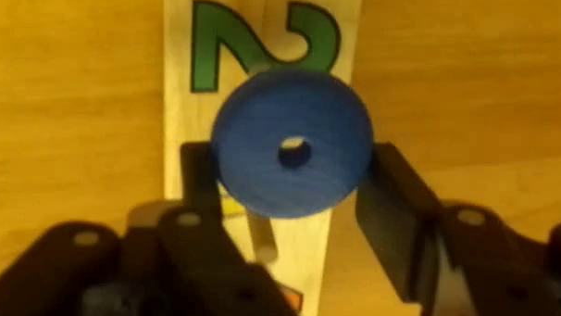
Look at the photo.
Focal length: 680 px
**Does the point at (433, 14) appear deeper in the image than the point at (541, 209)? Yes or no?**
No.

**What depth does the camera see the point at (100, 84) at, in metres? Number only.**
0.19

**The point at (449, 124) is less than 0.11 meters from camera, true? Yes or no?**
No.

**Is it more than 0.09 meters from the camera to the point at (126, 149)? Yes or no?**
Yes.

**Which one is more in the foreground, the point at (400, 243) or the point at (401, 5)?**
point at (400, 243)

